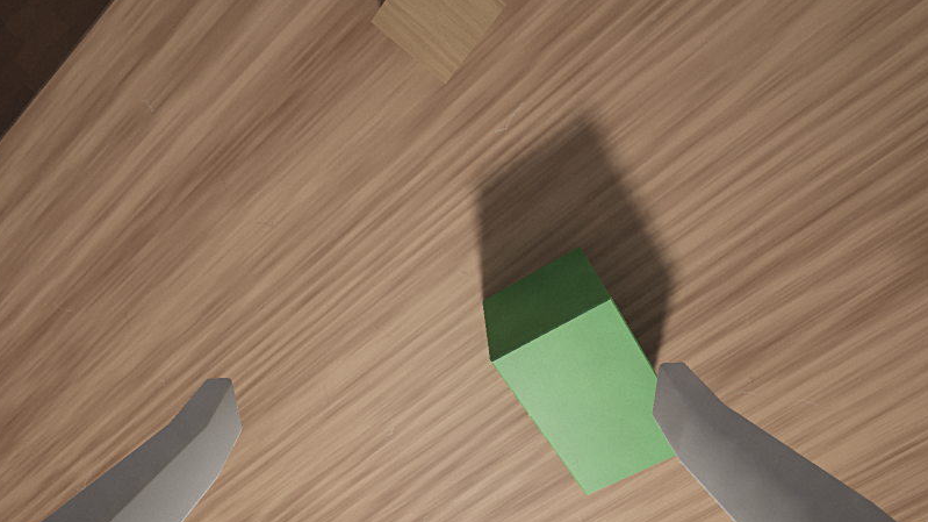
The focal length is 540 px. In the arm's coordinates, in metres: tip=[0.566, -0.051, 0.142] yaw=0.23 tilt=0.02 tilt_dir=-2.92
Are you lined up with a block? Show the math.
Block: pixel (438, 20)
Spot straight below the gripper: (446, 198)
Offset right in the image ≈ -0.001 m
Offset up in the image ≈ 0.089 m
Image right, in the arm's axes = (cos(yaw), sin(yaw)) = (cos(0.23), sin(0.23)) = (0.974, 0.228)
Image up, in the arm's axes = (-sin(yaw), cos(yaw)) = (-0.228, 0.974)
Move = offset right × image right + offset up × image up = -0.001 × (0.974, 0.228) + 0.089 × (-0.228, 0.974) = (-0.021, 0.086) m
Target = tip + move = (0.566, -0.051) + (-0.021, 0.086) = (0.545, 0.035) m
Length of the move = √((-0.021)² + 0.086²) = 0.089 m
Lined up (within 0.02 m)? 0.089 ≥ 0.02, so no
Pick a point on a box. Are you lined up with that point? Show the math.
Box: pixel (577, 371)
Spot straight below the gripper: (446, 198)
Offset right in the image ≈ 0.062 m
Offset up in the image ≈ -0.070 m
Image right, in the arm's axes = (cos(yaw), sin(yaw)) = (cos(0.23), sin(0.23)) = (0.974, 0.228)
Image up, in the arm's axes = (-sin(yaw), cos(yaw)) = (-0.228, 0.974)
Move = offset right × image right + offset up × image up = 0.062 × (0.974, 0.228) + (-0.070) × (-0.228, 0.974) = (0.076, -0.054) m
Target = tip + move = (0.566, -0.051) + (0.076, -0.054) = (0.642, -0.105) m
Length of the move = √(0.076² + (-0.054)²) = 0.093 m
Lined up (within 0.02 m)? 0.093 ≥ 0.02, so no
